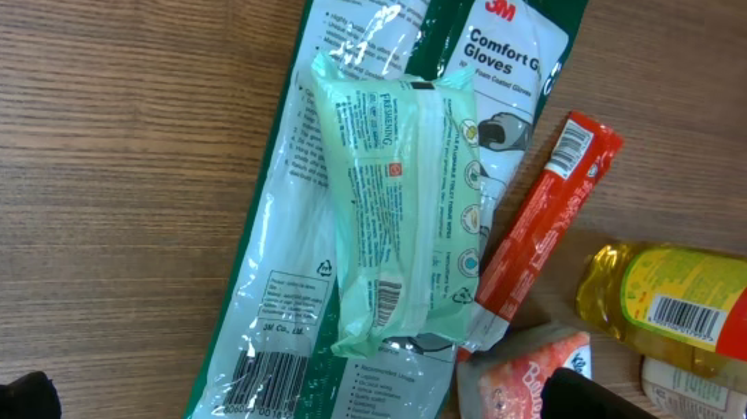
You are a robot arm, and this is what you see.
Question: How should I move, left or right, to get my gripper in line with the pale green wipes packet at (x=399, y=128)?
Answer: right

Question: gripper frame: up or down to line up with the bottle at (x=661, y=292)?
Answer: down

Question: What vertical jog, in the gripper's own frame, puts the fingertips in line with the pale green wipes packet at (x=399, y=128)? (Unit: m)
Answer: up by 0.034 m

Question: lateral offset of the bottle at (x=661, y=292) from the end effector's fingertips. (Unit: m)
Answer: right by 0.183 m

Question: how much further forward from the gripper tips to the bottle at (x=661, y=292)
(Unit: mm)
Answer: approx. 125 mm

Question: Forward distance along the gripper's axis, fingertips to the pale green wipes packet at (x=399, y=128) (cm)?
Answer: approx. 10.9 cm

